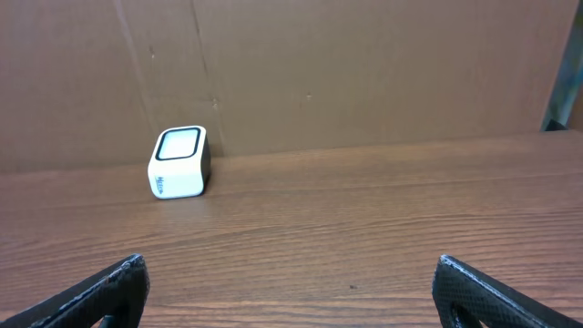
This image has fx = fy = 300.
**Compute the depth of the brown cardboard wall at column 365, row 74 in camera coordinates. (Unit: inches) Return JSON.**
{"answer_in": 22.2}

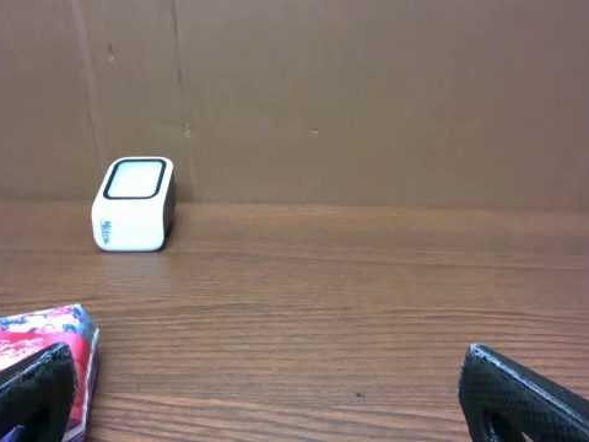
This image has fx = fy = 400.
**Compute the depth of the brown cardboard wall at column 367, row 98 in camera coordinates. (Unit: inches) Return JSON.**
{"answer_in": 22.5}

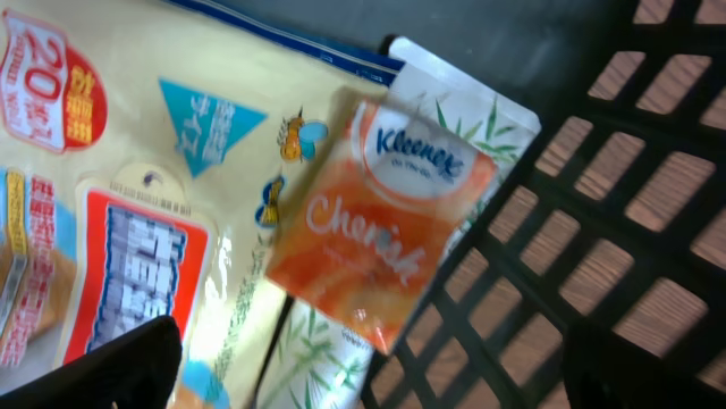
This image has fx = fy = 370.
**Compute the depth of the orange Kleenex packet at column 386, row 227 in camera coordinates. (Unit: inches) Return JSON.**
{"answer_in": 4.7}

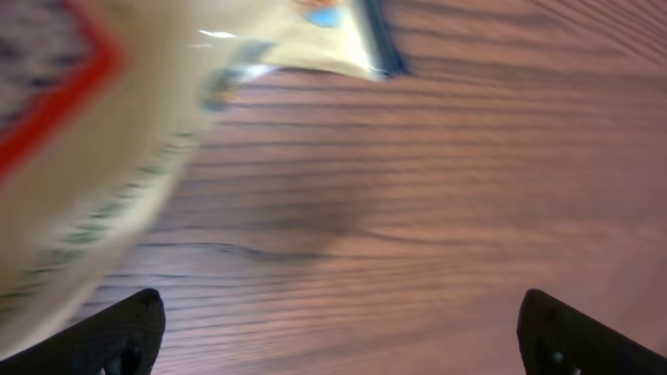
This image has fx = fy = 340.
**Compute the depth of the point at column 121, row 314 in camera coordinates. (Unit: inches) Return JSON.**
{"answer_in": 3.0}

